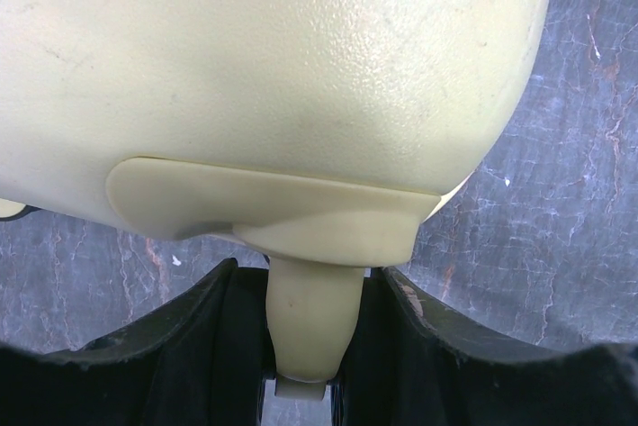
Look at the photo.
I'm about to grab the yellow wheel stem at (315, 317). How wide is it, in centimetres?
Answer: It measures about 2.4 centimetres.
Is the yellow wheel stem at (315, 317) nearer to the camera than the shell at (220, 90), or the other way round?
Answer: Looks like the shell.
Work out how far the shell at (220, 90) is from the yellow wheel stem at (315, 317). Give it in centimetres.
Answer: About 6.3 centimetres, straight-line.
